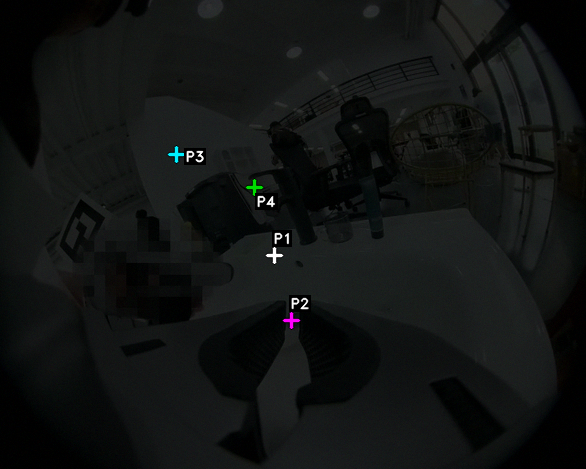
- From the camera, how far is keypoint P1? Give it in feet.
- about 1.1 feet
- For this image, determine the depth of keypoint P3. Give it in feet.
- about 5.8 feet
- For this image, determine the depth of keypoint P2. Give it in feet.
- about 0.9 feet
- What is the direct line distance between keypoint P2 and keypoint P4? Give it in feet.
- about 10.2 feet
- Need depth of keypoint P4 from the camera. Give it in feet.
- about 9.8 feet
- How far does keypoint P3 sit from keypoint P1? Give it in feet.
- about 9.1 feet
